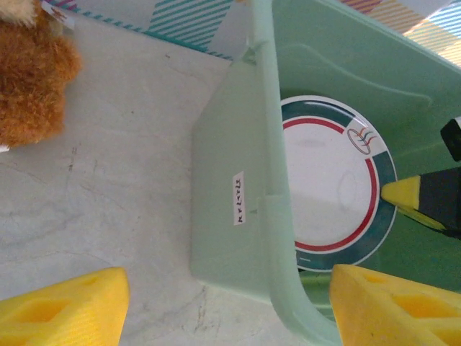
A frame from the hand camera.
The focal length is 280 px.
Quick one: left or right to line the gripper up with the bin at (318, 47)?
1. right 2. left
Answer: 1
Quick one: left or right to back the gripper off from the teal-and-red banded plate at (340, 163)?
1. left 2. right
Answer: 1
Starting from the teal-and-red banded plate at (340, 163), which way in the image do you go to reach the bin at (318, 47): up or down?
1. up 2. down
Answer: 1
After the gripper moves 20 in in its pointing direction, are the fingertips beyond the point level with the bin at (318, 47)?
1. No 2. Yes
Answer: 2
